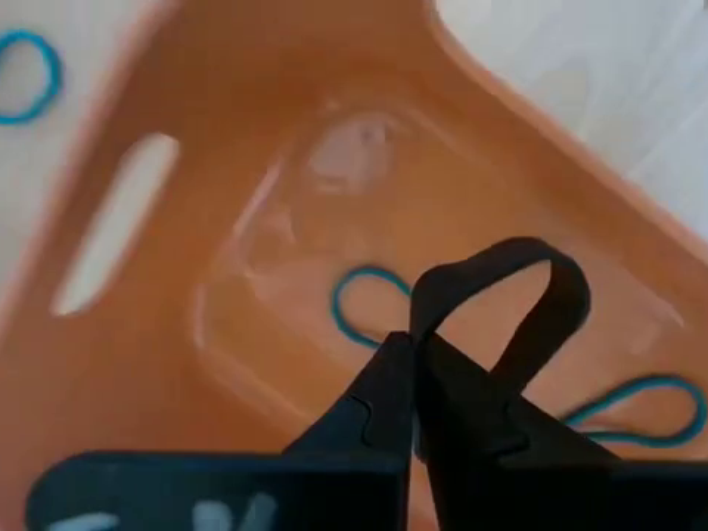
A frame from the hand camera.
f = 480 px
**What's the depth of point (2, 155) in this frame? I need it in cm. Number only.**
16.5

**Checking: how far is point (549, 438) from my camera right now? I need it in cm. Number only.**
6.1

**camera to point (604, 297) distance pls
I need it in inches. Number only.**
6.0

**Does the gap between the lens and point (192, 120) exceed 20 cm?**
no

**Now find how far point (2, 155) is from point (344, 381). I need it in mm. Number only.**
144

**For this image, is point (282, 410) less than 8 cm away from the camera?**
no

